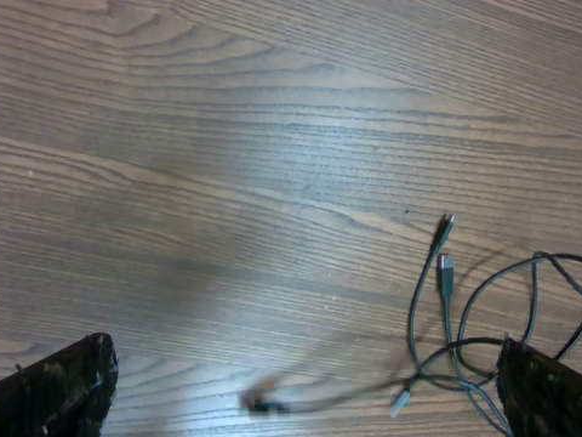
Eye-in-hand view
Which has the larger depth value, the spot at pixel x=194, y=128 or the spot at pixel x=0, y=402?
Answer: The spot at pixel x=194, y=128
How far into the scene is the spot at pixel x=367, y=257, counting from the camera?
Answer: Around 36.8 centimeters
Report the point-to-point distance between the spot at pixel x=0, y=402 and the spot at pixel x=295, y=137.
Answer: Around 30.3 centimeters
